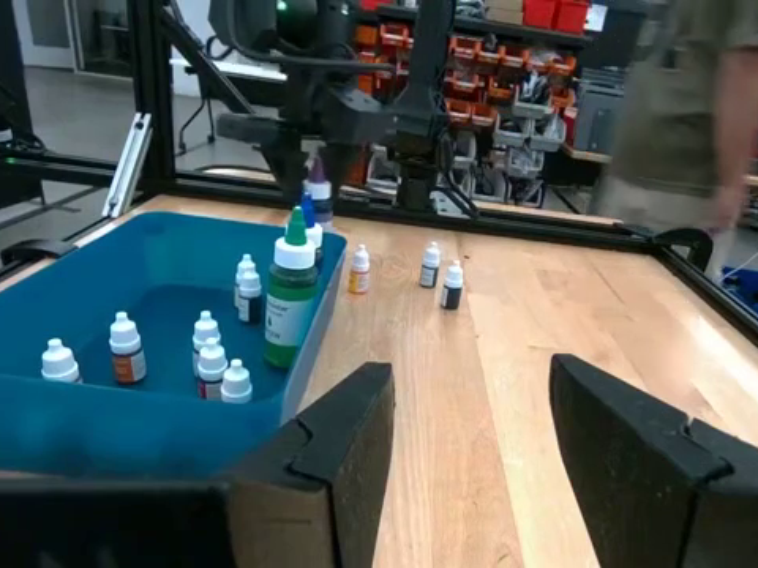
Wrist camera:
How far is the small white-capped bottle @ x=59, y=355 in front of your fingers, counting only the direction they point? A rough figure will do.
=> 0.15 m
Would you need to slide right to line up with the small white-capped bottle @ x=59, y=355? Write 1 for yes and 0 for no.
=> 0
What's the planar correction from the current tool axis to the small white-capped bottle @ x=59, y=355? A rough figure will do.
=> left: 0.21 m, down: 0.08 m
